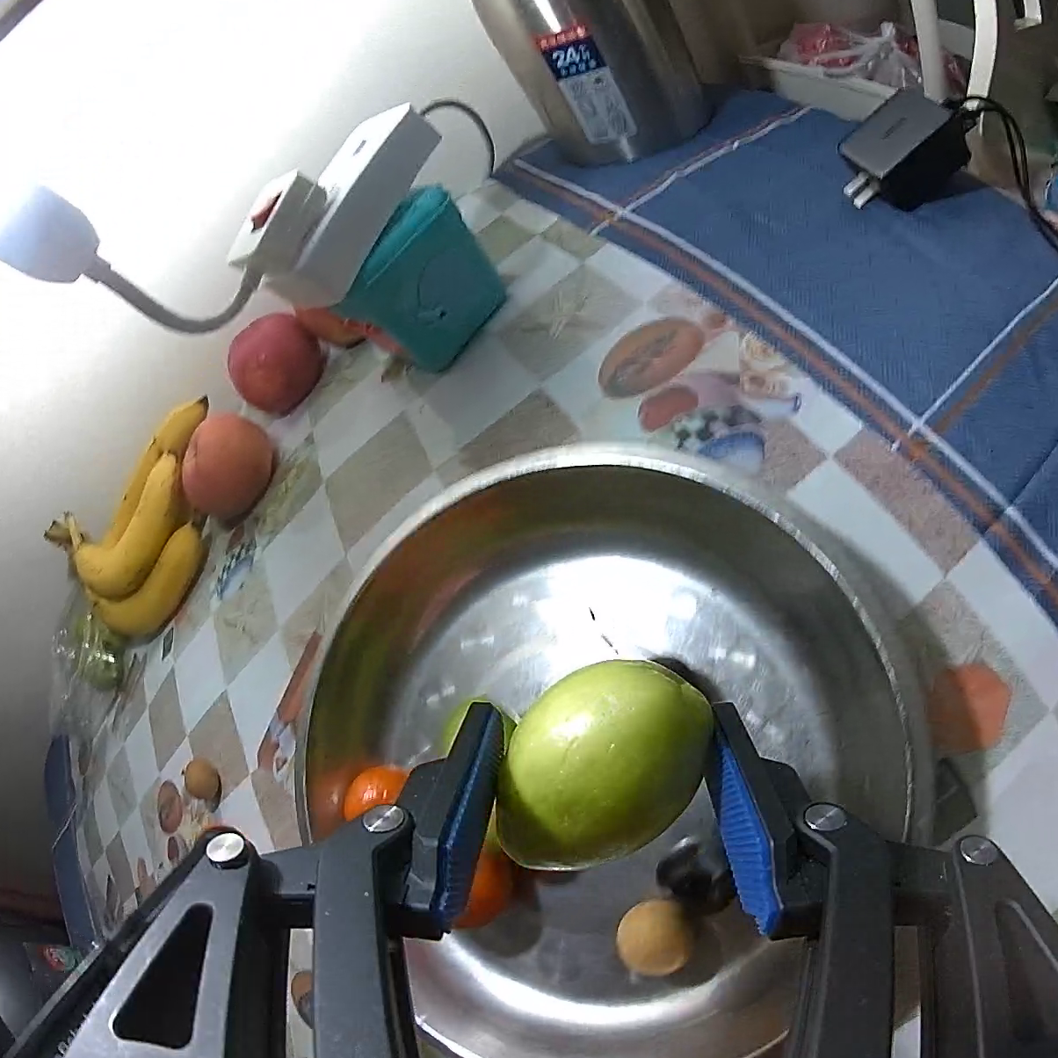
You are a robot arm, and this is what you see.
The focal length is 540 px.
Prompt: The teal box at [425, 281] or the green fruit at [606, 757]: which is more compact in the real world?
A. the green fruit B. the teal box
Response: A.

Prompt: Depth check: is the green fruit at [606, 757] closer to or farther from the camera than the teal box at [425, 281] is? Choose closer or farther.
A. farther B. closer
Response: B.

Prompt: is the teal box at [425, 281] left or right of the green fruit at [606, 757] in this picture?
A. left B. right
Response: A.

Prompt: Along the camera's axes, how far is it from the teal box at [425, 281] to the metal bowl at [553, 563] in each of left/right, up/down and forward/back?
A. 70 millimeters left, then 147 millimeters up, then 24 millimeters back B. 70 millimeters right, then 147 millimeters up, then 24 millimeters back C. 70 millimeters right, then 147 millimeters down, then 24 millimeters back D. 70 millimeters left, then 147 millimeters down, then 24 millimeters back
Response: C.

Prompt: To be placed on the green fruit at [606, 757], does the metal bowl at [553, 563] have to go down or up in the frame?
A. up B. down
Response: B.

